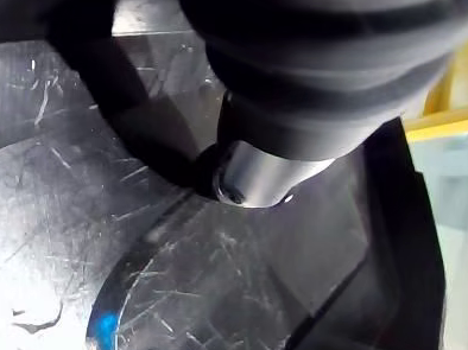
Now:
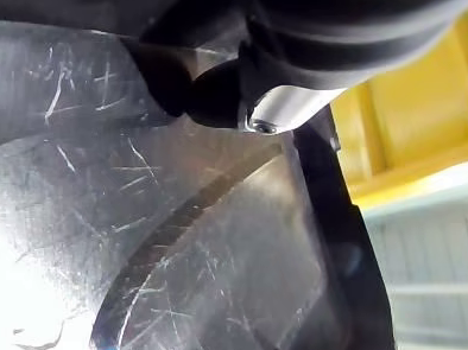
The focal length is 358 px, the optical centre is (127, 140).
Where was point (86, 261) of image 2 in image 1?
moved
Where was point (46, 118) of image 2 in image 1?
moved
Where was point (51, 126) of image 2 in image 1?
moved
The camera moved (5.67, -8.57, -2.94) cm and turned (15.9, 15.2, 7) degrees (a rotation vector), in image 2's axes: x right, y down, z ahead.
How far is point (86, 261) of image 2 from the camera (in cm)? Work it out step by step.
Match in image 1: it moved, so can't triangulate
Estimated depth ≈ 8.6 cm
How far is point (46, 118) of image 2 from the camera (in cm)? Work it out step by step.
Match in image 1: it moved, so can't triangulate
Estimated depth ≈ 8.4 cm
